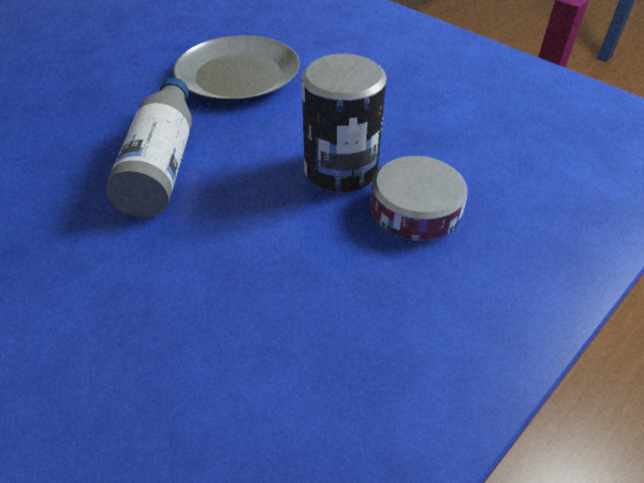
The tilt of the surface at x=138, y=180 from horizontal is 90 degrees.
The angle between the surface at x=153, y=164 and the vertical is 54 degrees.
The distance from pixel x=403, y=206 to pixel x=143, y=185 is 8.9 inches.
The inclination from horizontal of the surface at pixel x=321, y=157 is 90 degrees.
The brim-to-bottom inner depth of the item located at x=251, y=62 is 0.5 inches.
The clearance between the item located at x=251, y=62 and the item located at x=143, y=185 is 0.5 inches.
